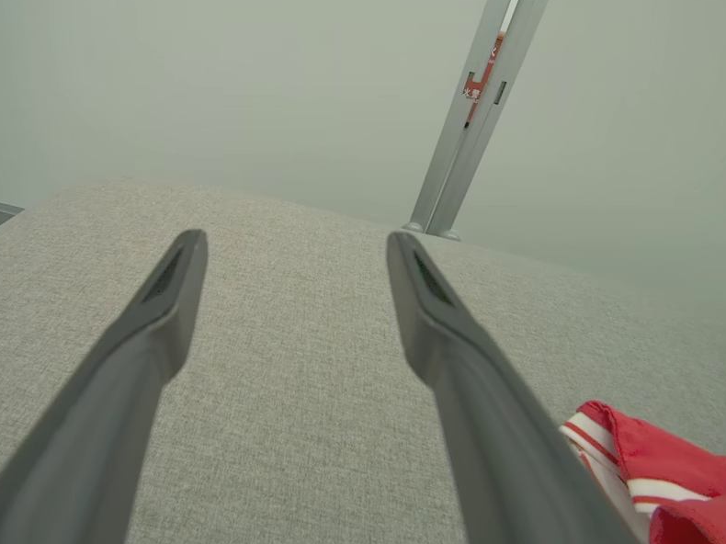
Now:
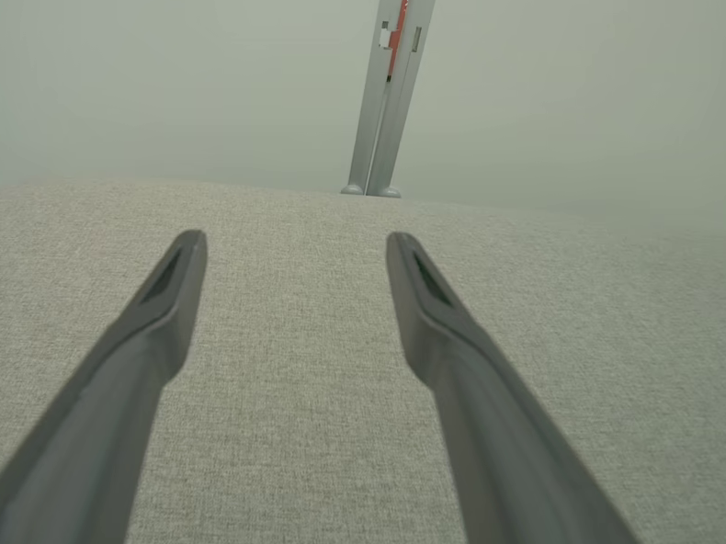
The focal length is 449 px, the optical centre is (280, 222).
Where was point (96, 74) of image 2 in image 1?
[191, 86]
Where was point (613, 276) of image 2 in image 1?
[681, 351]
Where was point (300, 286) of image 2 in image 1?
[380, 312]
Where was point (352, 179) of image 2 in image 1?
[414, 217]
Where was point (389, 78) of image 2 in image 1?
[467, 125]
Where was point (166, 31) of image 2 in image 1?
[262, 55]
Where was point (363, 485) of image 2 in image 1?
[437, 502]
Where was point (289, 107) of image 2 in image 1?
[365, 140]
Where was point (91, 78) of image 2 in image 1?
[186, 89]
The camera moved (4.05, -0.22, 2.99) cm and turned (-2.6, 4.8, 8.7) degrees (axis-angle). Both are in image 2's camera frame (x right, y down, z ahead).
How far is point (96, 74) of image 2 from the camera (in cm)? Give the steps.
In image 1: (191, 86)
Lens distortion: small
With the camera's turn undone = (191, 86) rotated by (2.6, -4.8, -8.7) degrees = (128, 79)
Disparity in x = 128 − 96 = 32 px
Pixels from centre = 128 − 280 = -152 px
Depth = (focal length × move right − pixels from centre × move ahead) ÷ disparity = (449 × 4.05 − (-152) × 2.99) ÷ 32 = (1818.45 − (-454.48)) ÷ 32 = 2272.93 ÷ 32 = 71.0 cm
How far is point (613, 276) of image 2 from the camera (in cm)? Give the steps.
In image 1: (681, 351)
Lens distortion: too large to triangulate
Depth by eye ≈ 35.8 cm
